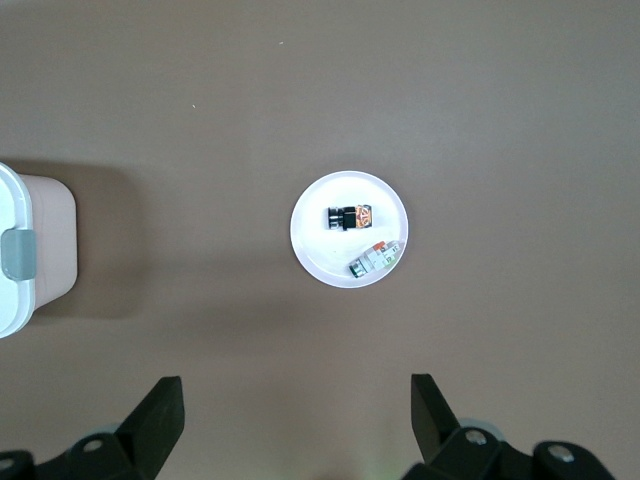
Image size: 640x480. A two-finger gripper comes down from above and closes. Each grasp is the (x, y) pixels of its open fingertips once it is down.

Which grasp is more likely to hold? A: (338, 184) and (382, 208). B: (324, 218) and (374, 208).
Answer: B

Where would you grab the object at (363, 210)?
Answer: [[348, 200], [351, 234]]

